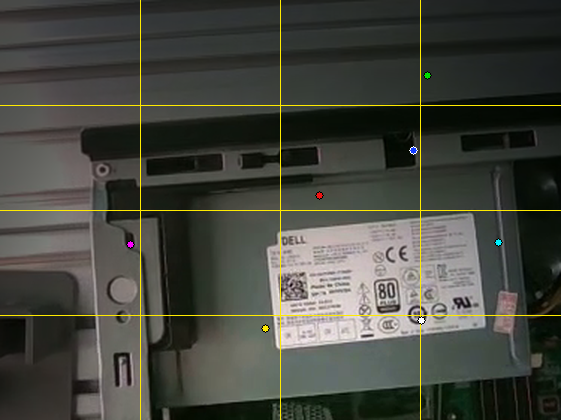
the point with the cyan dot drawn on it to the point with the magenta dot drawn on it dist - 13.3 centimeters
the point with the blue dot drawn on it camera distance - 21.1 centimeters
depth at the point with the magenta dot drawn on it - 20.2 centimeters
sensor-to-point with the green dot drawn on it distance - 38.6 centimeters
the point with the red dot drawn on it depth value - 21.8 centimeters
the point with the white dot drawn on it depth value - 21.8 centimeters
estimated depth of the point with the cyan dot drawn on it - 22.0 centimeters
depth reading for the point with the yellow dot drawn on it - 21.5 centimeters
